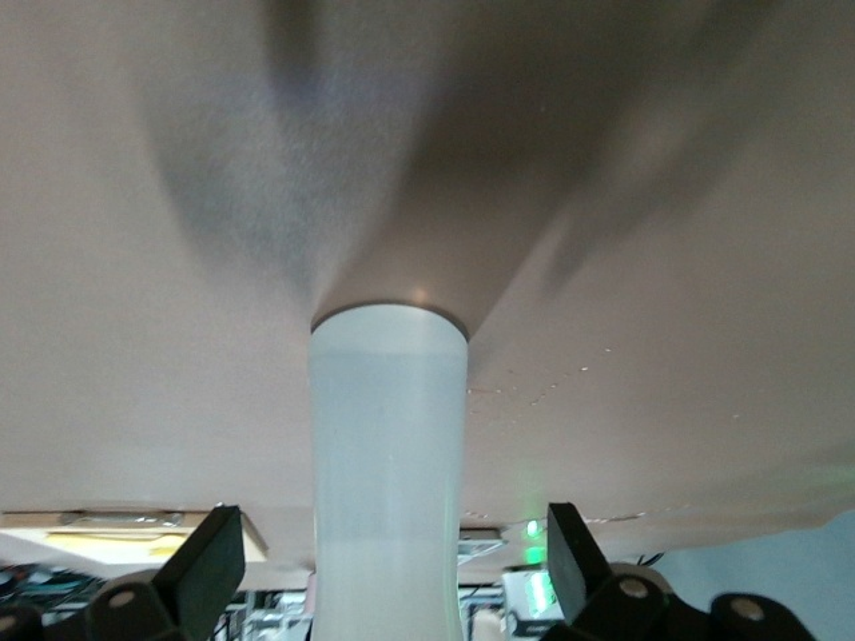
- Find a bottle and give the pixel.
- 388,454
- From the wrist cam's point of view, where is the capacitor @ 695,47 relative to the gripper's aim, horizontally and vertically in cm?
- This photo doesn't show any capacitor.
